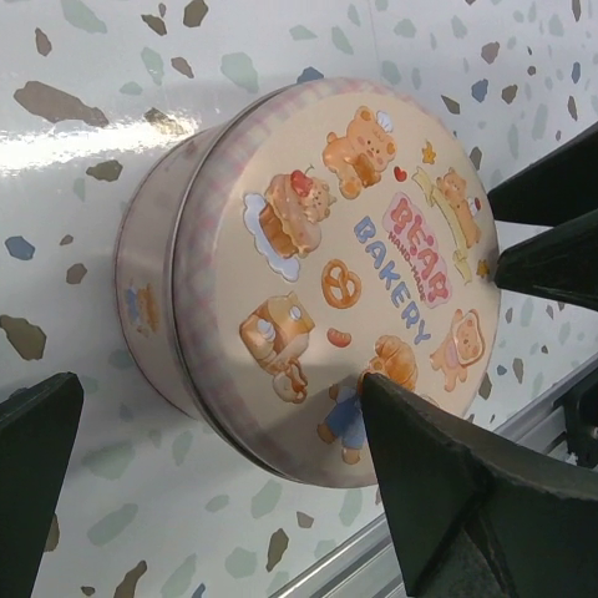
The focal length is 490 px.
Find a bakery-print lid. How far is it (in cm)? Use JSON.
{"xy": [335, 249], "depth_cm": 14.6}
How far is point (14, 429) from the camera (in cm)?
10.4
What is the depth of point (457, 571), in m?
0.084
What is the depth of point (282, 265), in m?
0.137
